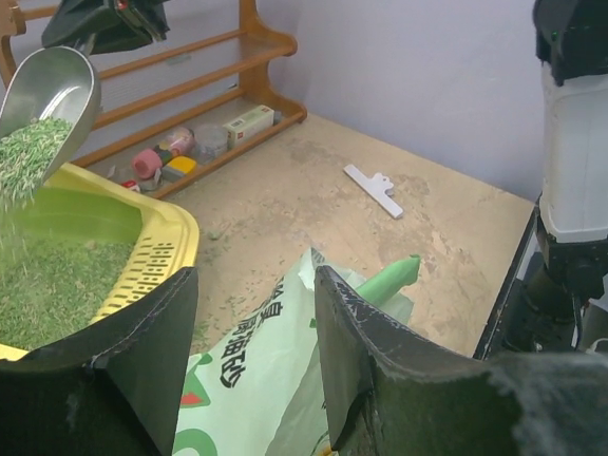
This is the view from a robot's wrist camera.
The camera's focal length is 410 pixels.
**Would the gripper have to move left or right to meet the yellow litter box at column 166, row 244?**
left

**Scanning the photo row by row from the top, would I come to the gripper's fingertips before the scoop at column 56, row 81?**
no

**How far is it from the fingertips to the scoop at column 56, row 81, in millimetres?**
337

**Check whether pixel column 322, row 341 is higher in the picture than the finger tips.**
no

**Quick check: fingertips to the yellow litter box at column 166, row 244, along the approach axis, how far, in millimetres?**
207

